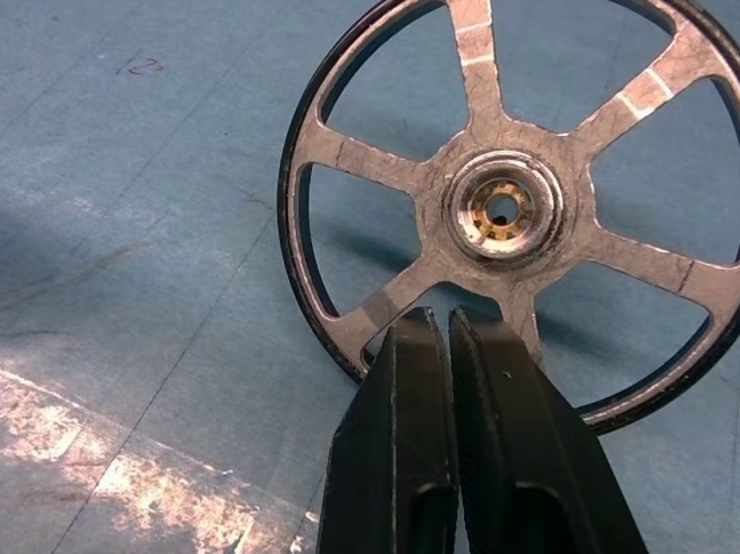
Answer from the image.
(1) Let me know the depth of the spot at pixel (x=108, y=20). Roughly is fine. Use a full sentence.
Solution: From the lens, the spot at pixel (x=108, y=20) is about 167 mm away.
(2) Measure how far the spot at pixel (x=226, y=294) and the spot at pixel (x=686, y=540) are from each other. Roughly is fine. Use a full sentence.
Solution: The spot at pixel (x=686, y=540) lies at a distance from the spot at pixel (x=226, y=294) of about 113 mm.
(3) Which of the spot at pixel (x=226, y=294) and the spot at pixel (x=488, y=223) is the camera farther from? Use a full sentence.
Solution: In terms of distance to the camera, between the spot at pixel (x=226, y=294) and the spot at pixel (x=488, y=223) the larger belongs to the spot at pixel (x=226, y=294).
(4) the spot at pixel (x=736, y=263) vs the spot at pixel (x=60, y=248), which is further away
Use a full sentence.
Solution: Between the spot at pixel (x=736, y=263) and the spot at pixel (x=60, y=248), the greater distance from the camera belongs to the spot at pixel (x=60, y=248).
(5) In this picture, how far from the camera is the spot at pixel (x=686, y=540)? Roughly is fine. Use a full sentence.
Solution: The camera sees the spot at pixel (x=686, y=540) at a depth of 108 mm.
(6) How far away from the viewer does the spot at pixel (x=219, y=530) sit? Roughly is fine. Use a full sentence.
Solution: The scene depth at the spot at pixel (x=219, y=530) is 106 mm.
